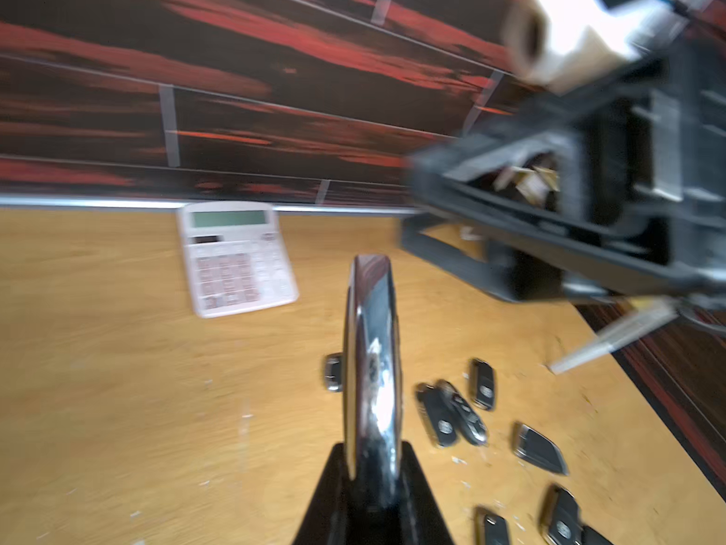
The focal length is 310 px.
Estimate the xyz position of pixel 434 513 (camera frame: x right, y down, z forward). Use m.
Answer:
(0.014, 0.046, 0.063)

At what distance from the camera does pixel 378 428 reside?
6.6 centimetres

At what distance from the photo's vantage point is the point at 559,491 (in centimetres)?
37.7

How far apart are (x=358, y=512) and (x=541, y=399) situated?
20.03 inches

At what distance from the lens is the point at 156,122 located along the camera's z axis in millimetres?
394

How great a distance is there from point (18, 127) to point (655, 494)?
3.023 feet

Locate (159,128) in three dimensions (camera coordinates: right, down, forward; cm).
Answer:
(-25.5, -16.9, 40.1)

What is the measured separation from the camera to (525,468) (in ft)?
1.294

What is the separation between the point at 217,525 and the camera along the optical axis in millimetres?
264

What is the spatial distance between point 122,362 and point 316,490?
0.331 metres

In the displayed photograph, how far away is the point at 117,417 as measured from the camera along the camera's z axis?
28.5 cm

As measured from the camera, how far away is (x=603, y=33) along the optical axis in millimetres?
122

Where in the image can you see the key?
(334, 373)

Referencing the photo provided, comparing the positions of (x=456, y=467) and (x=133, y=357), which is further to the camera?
(x=456, y=467)

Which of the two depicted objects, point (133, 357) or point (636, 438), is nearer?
point (133, 357)

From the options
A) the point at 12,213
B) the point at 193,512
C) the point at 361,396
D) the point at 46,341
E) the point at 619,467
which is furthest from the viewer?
the point at 619,467

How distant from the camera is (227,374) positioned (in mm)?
339

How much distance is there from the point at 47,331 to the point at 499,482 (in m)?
0.509
